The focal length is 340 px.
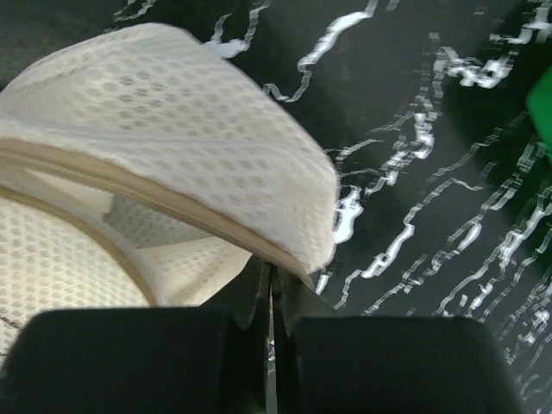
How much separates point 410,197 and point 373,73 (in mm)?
91

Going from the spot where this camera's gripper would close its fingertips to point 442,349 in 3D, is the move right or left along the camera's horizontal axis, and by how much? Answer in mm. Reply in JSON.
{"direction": "right", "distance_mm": 18}

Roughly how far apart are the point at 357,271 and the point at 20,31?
22.6 centimetres

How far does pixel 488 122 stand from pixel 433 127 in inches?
2.08

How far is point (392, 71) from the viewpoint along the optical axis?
0.203 meters

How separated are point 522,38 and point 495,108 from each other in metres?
0.048

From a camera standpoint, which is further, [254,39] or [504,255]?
[504,255]

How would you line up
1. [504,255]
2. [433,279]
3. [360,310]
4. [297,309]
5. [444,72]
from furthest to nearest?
1. [504,255]
2. [433,279]
3. [360,310]
4. [444,72]
5. [297,309]

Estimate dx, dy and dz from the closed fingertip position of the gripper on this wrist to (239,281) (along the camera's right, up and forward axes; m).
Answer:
(-0.009, -0.002, -0.049)

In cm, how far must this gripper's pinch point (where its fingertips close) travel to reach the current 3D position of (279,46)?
10.8

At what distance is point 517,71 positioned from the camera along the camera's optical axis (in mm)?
241

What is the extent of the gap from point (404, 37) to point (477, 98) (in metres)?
0.078

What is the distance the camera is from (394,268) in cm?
25.5

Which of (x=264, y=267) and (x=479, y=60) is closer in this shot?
(x=264, y=267)

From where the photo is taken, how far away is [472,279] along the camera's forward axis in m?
0.295

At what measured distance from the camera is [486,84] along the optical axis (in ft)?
0.768

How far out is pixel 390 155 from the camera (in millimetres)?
222

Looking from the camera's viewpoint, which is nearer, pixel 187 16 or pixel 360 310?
pixel 187 16

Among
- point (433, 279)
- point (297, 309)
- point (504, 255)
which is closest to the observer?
point (297, 309)

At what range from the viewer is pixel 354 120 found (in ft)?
0.668

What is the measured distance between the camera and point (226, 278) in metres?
0.169

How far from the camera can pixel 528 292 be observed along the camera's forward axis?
0.336 meters

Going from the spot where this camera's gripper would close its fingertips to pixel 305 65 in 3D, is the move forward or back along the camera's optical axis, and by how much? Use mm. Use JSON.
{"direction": "forward", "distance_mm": 33}

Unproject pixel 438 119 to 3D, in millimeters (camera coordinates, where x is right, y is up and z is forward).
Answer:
(110, 62, 227)

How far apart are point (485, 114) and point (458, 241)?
0.328 ft

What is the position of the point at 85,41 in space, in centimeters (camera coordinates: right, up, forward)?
(-7.8, 6.9, 13.5)

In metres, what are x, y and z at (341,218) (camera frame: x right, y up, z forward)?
(0.042, -0.006, 0.222)
